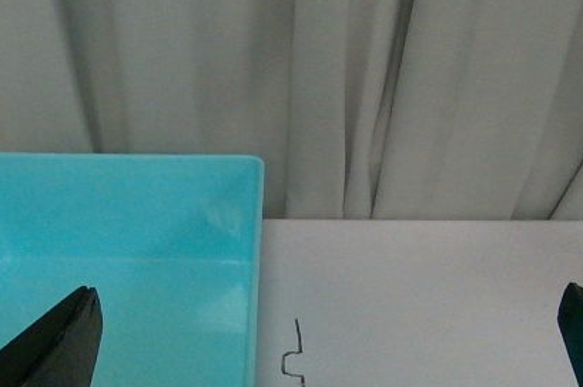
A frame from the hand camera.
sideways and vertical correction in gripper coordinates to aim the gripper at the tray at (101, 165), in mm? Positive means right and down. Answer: -142, 152
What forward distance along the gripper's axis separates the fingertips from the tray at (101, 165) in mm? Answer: 316
